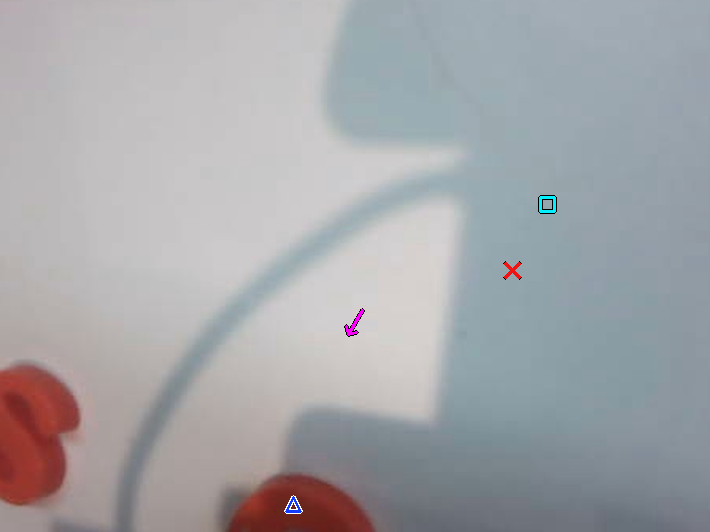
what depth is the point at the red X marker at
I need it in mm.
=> 98 millimetres
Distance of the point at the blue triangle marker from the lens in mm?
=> 103 millimetres
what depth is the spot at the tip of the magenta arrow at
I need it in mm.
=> 106 millimetres
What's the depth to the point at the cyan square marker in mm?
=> 96 millimetres
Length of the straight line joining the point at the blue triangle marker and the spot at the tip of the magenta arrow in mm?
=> 26 millimetres
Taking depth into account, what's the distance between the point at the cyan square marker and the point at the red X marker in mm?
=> 10 millimetres
